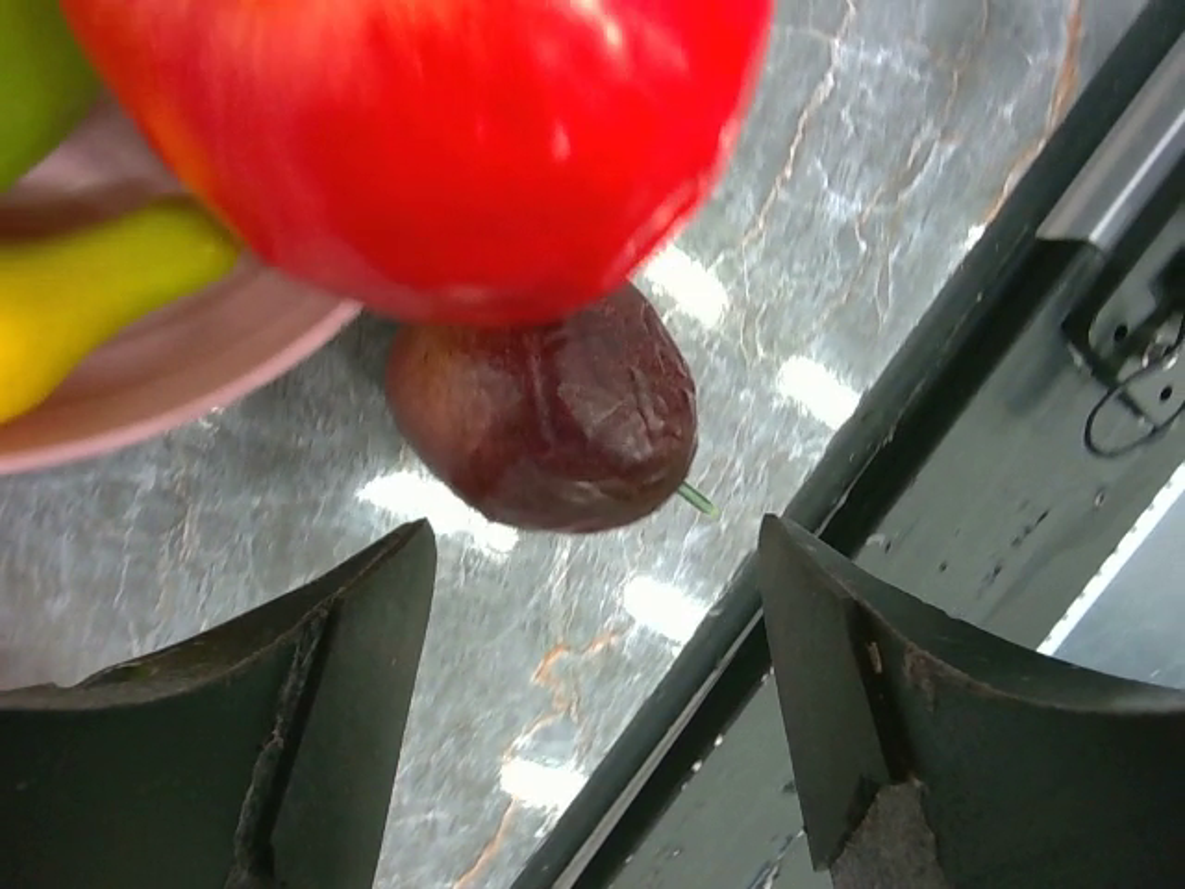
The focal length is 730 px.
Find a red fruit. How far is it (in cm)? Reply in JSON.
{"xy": [558, 426], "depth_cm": 13.0}
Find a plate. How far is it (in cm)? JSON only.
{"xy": [199, 352], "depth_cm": 13.0}
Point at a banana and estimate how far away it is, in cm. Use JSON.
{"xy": [80, 286], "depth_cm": 11.2}
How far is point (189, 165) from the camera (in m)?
0.073
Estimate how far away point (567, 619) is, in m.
0.207
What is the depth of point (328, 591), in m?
0.103
